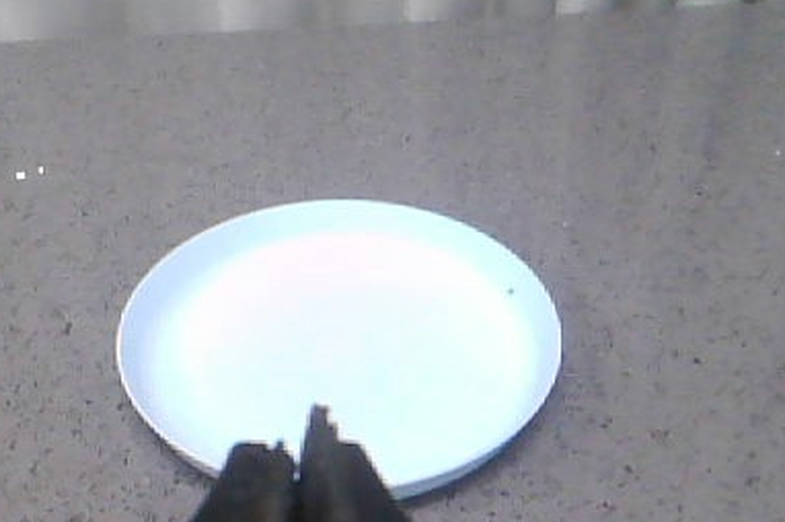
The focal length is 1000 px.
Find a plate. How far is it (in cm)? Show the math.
Location: (375, 311)
Endpoints: (121, 316), (558, 369)
Span in pixels = √((558 - 121)² + (369 - 316)²) = 440 px
True span ≈ 18.5 cm
Distance from the camera = focal length × true span / span in pixels = 1000 × 18.5 / 440 = 42.0 cm
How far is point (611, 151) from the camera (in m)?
0.56
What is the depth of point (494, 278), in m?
0.46
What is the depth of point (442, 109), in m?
0.61
